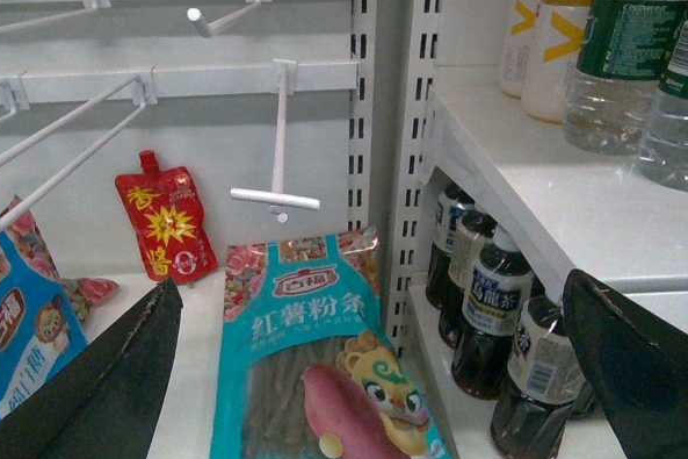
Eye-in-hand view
The lateral correction needed for the teal packet is to the left.
The up/down offset of the teal packet from the tool axis, in the gripper's own frame, is 11.3 inches down.
Counting only the direction the gripper points, the teal packet is ahead of the jaw tips by 8.5 inches.
